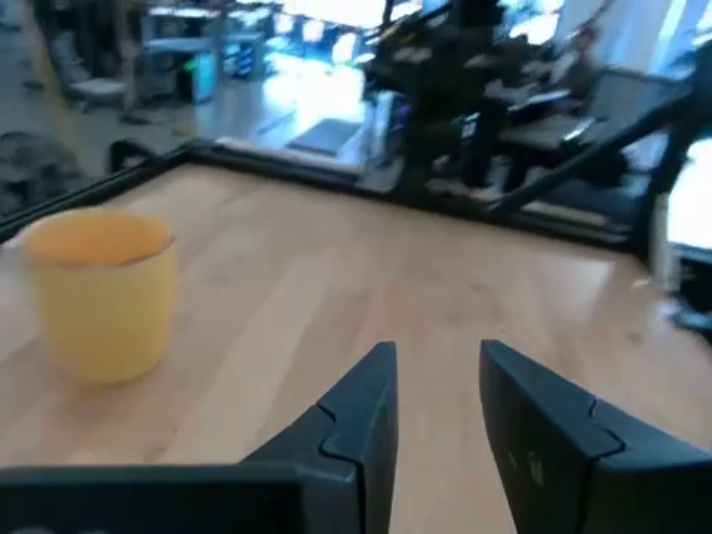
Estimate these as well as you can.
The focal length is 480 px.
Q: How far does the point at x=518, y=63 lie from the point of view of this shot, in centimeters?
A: 51.3 centimeters, roughly.
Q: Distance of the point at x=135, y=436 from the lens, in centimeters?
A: 30.6 centimeters or so.
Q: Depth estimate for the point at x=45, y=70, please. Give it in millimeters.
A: The depth is 4063 millimeters.
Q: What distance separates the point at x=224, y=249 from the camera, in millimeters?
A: I'd say 541 millimeters.
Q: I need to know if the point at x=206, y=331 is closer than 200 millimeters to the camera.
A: No
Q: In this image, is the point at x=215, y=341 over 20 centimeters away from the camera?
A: Yes
